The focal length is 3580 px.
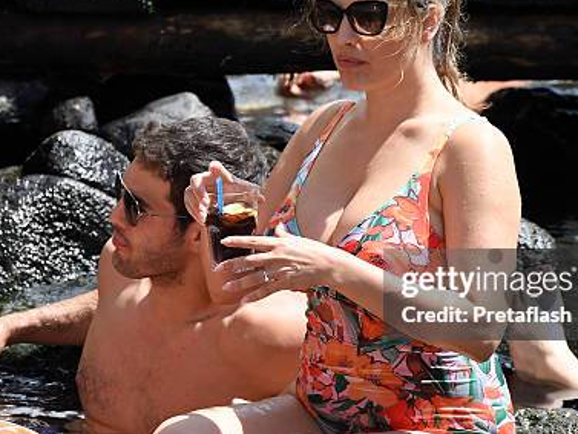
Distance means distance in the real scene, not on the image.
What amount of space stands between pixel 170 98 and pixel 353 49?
6629mm

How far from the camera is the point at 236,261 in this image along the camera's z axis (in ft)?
25.4

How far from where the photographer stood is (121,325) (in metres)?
10.2

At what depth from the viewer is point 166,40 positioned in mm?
14637

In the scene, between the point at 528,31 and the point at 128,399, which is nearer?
the point at 128,399

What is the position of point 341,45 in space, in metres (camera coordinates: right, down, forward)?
(0.12, -0.38, 7.98)

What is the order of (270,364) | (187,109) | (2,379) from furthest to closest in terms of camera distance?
(187,109), (2,379), (270,364)

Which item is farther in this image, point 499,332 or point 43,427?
point 43,427

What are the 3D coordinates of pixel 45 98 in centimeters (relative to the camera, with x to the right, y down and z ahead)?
(-101, -49, 1477)

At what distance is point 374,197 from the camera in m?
7.90

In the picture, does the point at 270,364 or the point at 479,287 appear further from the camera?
the point at 270,364

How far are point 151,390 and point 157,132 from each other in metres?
0.84

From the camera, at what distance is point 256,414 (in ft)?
26.9

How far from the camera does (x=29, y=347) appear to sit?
1147 cm

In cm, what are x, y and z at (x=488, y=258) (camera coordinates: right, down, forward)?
(42, 9, 747)

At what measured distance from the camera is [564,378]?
11213mm

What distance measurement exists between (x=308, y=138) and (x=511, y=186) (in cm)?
105

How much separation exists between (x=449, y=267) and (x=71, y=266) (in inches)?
220

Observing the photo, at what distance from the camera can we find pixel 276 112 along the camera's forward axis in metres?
18.2

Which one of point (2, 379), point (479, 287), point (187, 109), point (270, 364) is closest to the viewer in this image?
point (479, 287)

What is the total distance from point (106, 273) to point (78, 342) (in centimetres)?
61

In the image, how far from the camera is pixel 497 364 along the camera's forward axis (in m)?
8.07

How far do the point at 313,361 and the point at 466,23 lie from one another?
6.80 meters
